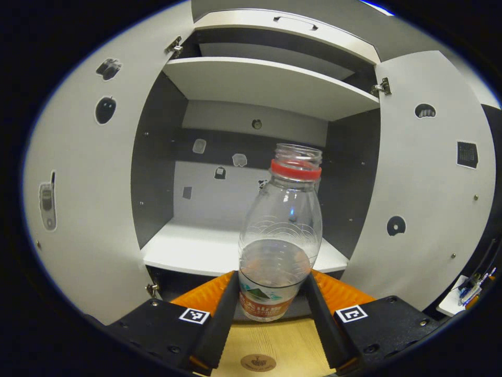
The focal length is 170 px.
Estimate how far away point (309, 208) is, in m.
0.09
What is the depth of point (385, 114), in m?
0.27
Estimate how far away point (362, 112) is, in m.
0.36
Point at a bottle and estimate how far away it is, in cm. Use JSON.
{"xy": [279, 235], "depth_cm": 9.1}
